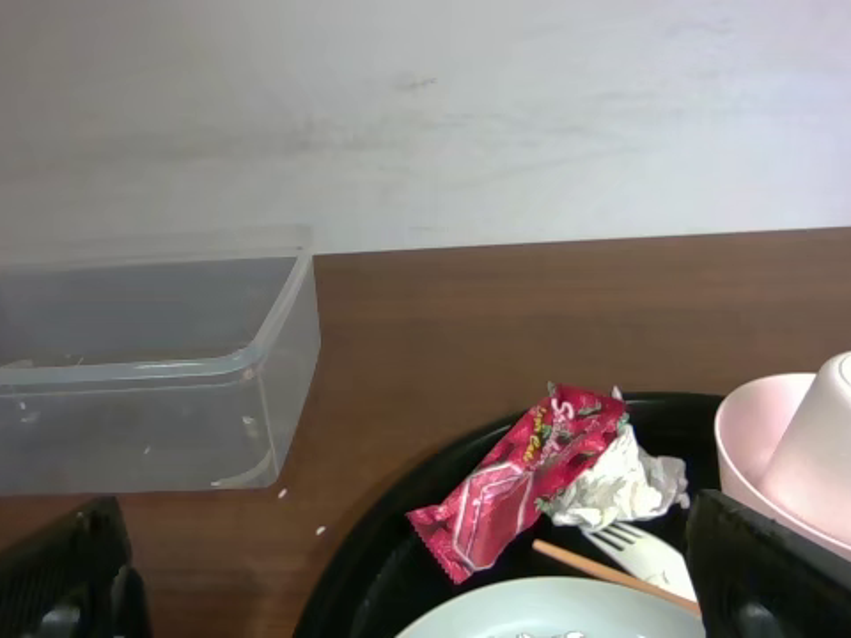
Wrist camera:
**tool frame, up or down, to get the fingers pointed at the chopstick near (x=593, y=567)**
In the tool frame, the vertical direction toward the chopstick near (x=593, y=567) is down.

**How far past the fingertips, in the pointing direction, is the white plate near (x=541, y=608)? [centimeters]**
The approach depth from the fingertips to the white plate near (x=541, y=608) is about 9.6 centimeters.

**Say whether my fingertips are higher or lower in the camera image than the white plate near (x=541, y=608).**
The fingertips are higher in the camera image.

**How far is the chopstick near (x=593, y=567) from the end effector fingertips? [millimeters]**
Straight-line range from the fingertips to the chopstick near (x=593, y=567): 202 millimeters.

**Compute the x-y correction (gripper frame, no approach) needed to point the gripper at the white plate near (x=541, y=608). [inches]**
The sideways and vertical offset from the gripper's axis to the white plate near (x=541, y=608) is 2.2 inches to the right and 5.8 inches down.

